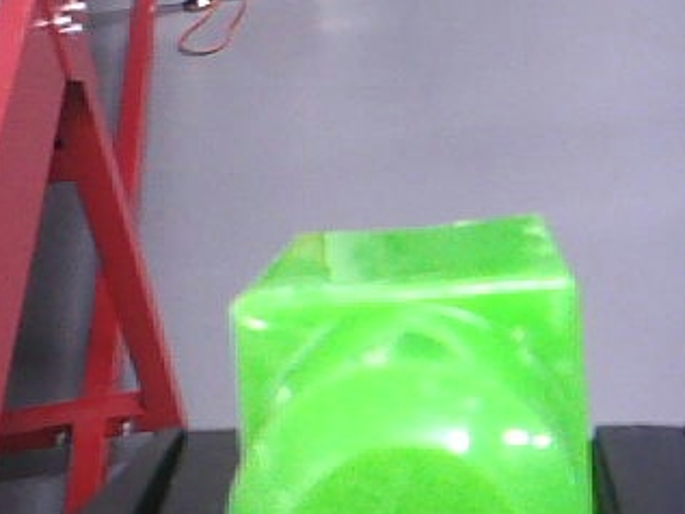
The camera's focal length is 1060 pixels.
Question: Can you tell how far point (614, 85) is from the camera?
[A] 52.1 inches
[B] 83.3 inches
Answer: B

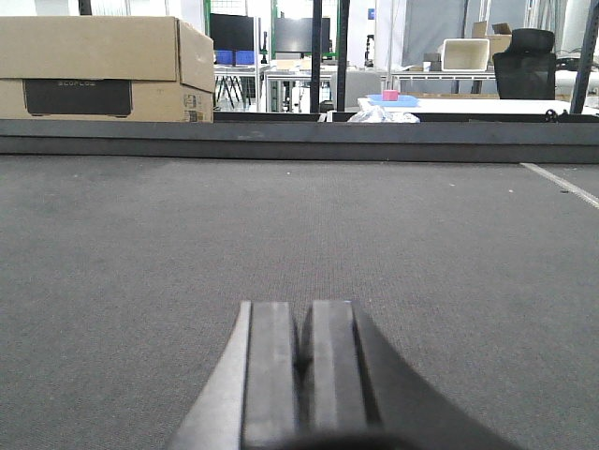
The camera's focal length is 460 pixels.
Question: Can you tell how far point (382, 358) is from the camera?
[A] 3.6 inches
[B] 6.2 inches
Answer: A

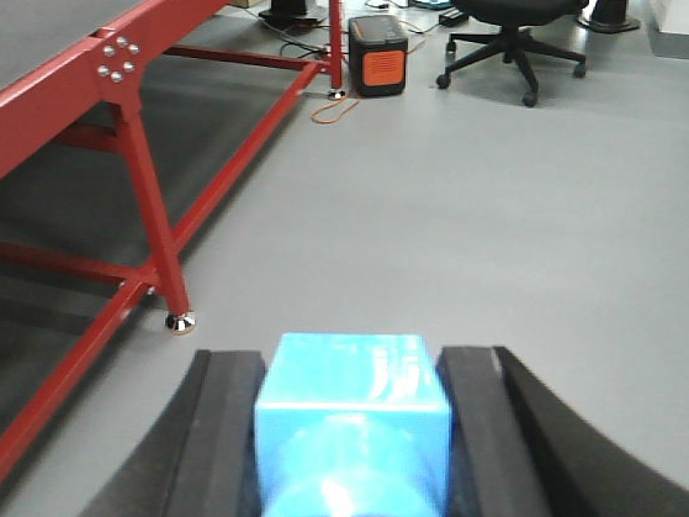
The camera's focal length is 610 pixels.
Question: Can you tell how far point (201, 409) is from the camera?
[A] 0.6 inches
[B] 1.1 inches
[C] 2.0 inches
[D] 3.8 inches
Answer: D

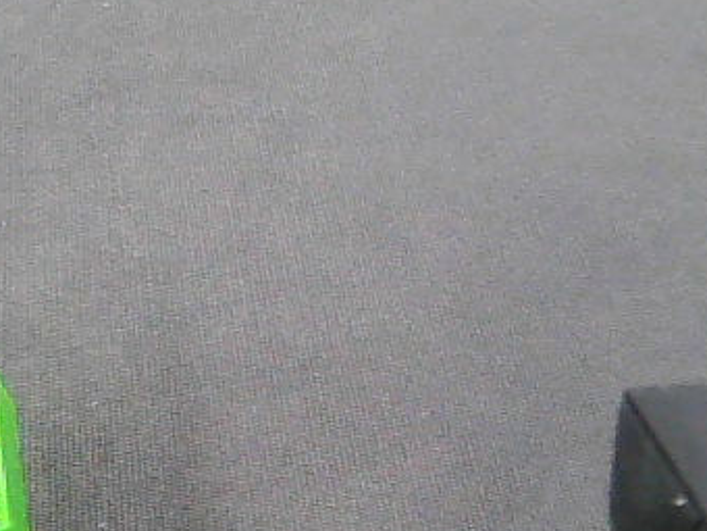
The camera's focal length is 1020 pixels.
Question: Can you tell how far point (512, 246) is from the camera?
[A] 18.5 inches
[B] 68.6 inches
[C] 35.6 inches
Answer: A

